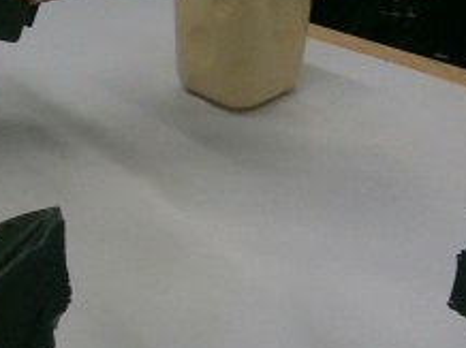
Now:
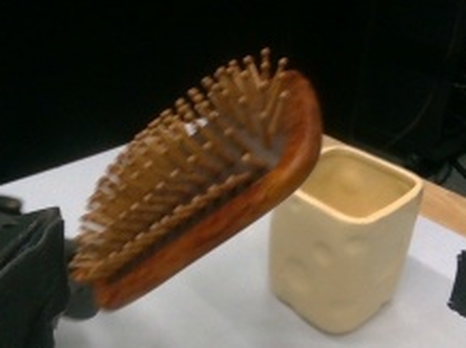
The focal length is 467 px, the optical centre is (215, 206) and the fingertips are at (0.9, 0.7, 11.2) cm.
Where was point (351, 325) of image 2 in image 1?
[256, 100]
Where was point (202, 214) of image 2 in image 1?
out of view
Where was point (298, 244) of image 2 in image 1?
[199, 7]
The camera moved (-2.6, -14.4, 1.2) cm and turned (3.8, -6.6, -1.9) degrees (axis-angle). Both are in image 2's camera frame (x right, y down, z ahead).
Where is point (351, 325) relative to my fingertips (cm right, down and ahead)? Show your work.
Match in image 1: (256, 100)
Lens distortion: small
Corrected for the turn = (256, 100) rotated by (-3.8, 6.6, 1.9) degrees = (313, 133)
Parallax in y = 133 - 325 = -192 px
Pixels from centre = 133 - 206 = -73 px
Depth = (focal length * move down - pixels from centre * move ahead) / parallax = (467 * (-14.4) - (-73) * 1.2) / (-192) = (-6724.8 - (-87.6)) / (-192) = -6637.2 / (-192) = 34.6 cm
Right of the camera = (x - centre x) * depth / focal length = (351 - 215) * 34.6 / 467 = 10.1 cm
Down from the camera = (y - centre y) * depth / focal length = (325 - 206) * 34.6 / 467 = 8.8 cm
Offset = (right, down, depth) - fingertips = (10.1, 8.8, 34.6) - (0.9, 0.7, 11.2) = (9.2, 8.1, 23.4) cm
If I closed now, would that point be between the fingertips? no
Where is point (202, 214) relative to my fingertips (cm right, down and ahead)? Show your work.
Match in image 1: out of view, so can't triangulate
Depth: about 17.4 cm
Right of the camera = (x - centre x) * depth / focal length = (202 - 215) * 17.4 / 467 = -0.5 cm
Down from the camera = (y - centre y) * depth / focal length = (214 - 206) * 17.4 / 467 = 0.3 cm
Offset = (right, down, depth) - fingertips = (-0.5, 0.3, 17.4) - (0.9, 0.7, 11.2) = (-1.4, -0.4, 6.2) cm
If I closed now, would that point be between the fingertips? no
